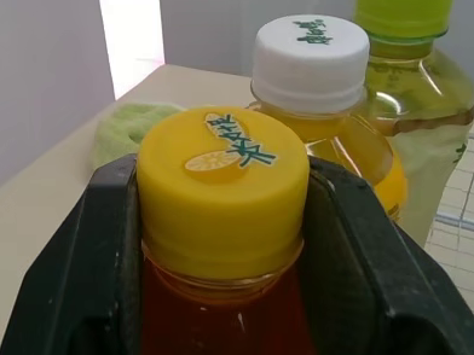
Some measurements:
Q1. In this image, is the yellow cap @ (221, 169) narrower than 4 centimeters?
A1. Yes

Q2. distance camera the yellow-capped bottle @ (310, 59)
A2. I'd say 10.4 centimeters.

